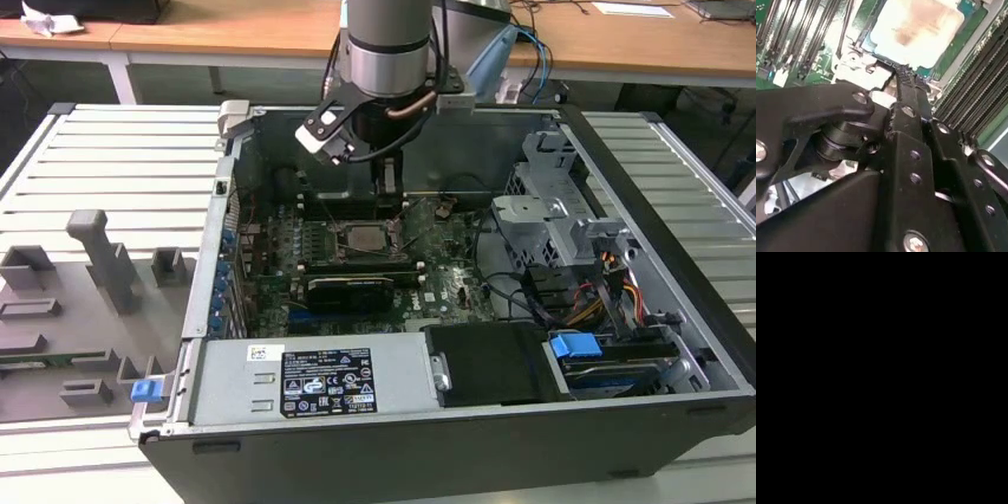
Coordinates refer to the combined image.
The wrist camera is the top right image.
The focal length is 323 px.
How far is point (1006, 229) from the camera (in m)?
0.08
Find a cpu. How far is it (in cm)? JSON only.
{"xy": [920, 17], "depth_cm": 17.7}
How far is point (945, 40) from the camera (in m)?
0.18
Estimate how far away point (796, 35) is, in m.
0.19
